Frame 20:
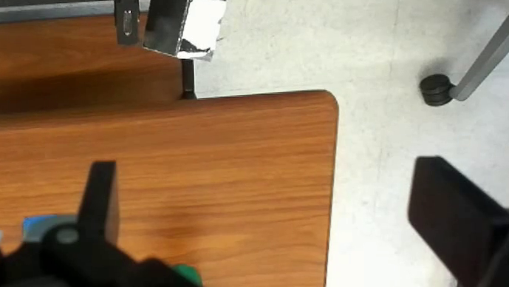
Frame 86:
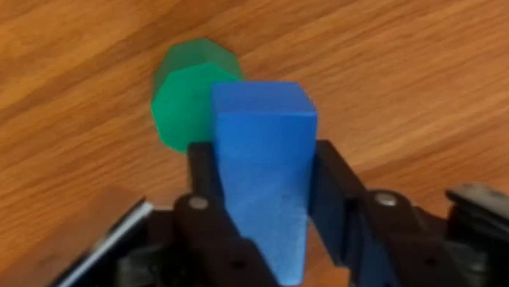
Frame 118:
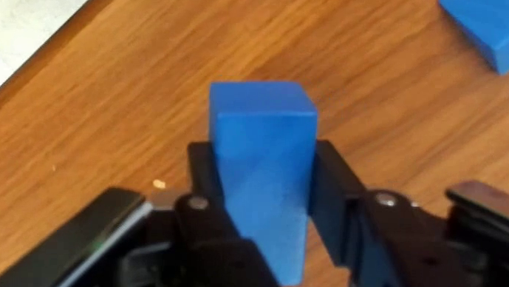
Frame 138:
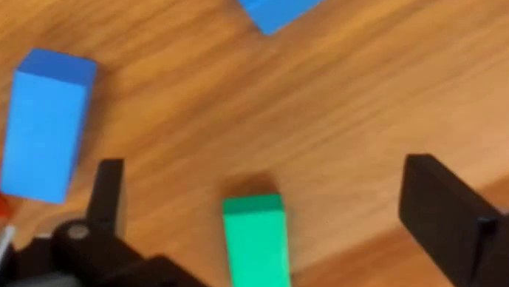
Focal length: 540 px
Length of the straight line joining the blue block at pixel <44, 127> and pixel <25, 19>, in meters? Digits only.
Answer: 0.050
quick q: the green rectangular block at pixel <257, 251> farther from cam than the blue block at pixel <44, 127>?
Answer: yes
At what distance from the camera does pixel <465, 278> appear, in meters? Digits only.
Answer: 0.142
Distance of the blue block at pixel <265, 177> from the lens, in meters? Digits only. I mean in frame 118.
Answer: 0.165
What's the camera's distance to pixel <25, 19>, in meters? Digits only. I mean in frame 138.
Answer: 0.220
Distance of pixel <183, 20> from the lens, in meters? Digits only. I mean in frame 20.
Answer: 0.410
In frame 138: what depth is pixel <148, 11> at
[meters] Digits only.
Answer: 0.224
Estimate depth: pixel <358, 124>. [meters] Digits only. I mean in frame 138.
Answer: 0.261
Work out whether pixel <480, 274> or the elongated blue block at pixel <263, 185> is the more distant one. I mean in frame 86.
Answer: elongated blue block at pixel <263, 185>
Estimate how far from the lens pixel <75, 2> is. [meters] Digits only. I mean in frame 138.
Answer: 0.219
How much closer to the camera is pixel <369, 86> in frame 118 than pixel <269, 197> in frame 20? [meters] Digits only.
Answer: 0.263
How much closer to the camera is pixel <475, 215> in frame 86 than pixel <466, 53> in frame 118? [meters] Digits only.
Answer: 0.097
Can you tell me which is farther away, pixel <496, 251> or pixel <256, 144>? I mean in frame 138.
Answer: pixel <256, 144>
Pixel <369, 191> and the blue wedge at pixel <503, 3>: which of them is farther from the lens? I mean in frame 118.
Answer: blue wedge at pixel <503, 3>
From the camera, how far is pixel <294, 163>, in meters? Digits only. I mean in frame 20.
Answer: 0.482
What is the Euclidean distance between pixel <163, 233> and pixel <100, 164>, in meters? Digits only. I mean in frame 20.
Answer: 0.349
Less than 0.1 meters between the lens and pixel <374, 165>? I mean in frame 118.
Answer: no
